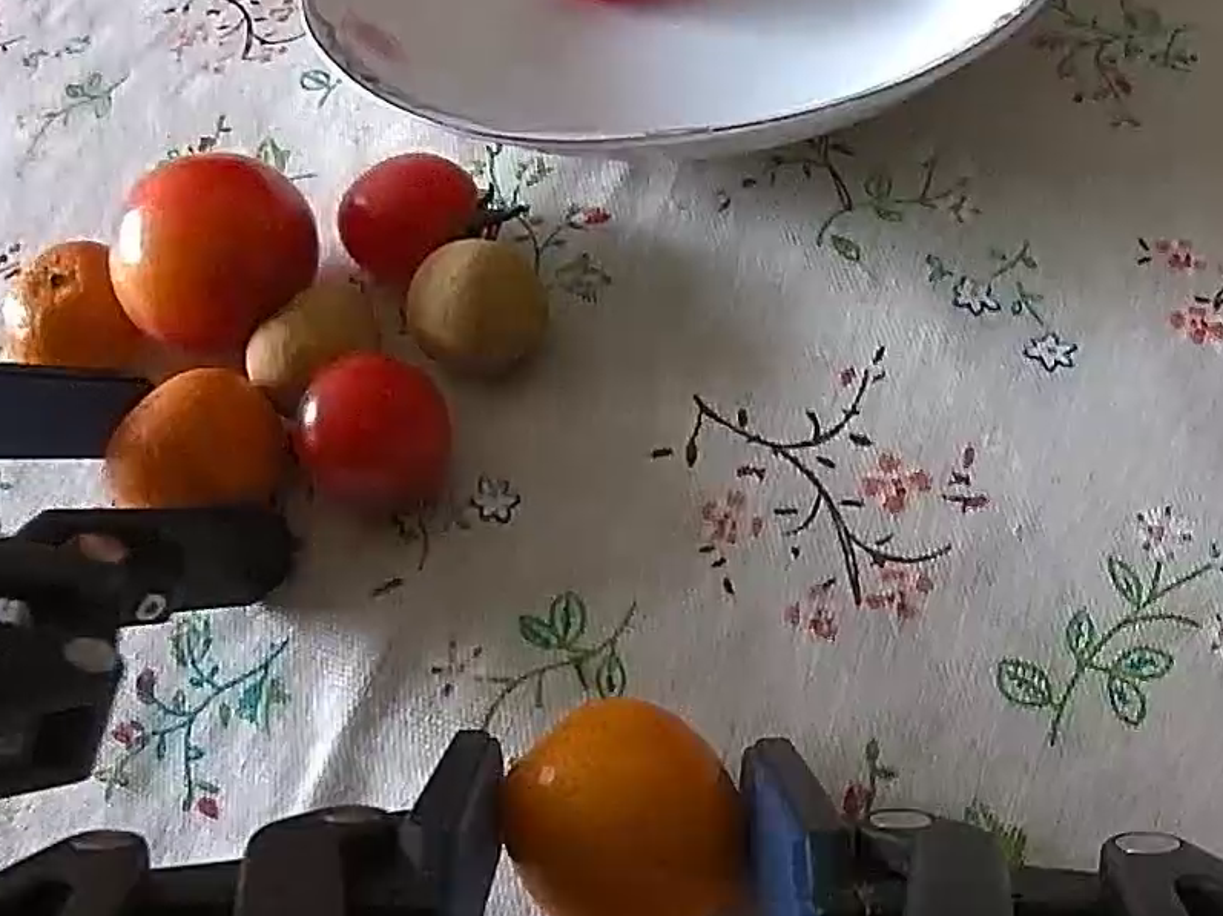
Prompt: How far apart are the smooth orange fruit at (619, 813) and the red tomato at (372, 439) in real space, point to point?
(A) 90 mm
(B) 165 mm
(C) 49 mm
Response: A

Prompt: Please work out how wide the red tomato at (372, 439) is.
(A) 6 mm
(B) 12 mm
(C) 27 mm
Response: C

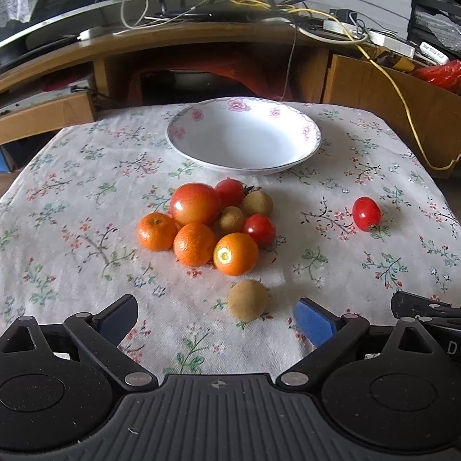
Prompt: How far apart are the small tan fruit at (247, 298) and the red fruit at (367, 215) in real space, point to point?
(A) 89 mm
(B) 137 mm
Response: B

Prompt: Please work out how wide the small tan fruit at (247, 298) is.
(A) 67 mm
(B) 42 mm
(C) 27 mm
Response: C

